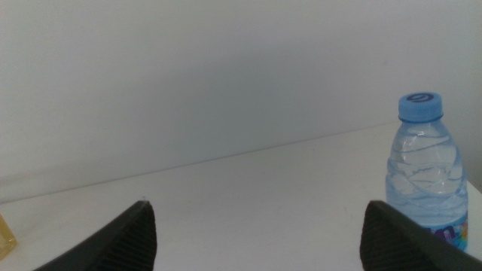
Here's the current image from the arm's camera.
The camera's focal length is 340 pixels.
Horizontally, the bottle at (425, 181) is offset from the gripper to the right.
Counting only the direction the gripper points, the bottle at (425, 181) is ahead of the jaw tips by 14.8 cm.
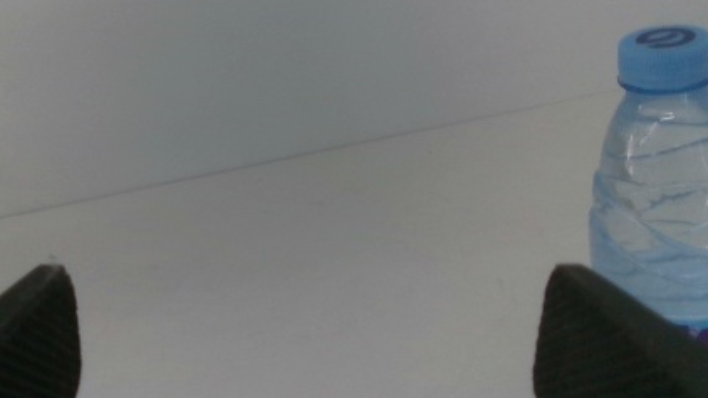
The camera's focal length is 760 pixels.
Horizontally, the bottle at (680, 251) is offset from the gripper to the right.
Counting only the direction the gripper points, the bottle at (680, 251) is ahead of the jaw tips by 14.5 cm.
